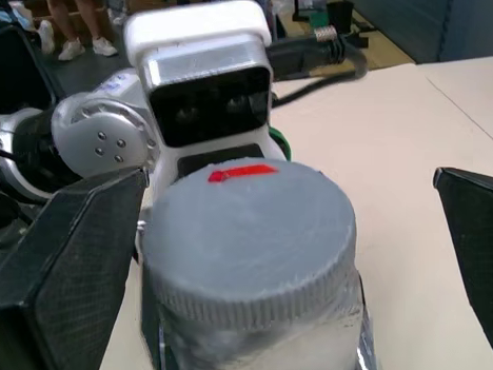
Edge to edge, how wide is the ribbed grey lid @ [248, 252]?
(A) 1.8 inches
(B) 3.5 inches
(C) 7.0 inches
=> (A) 1.8 inches
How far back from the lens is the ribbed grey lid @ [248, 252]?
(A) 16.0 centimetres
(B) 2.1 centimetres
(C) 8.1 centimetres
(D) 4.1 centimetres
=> (C) 8.1 centimetres
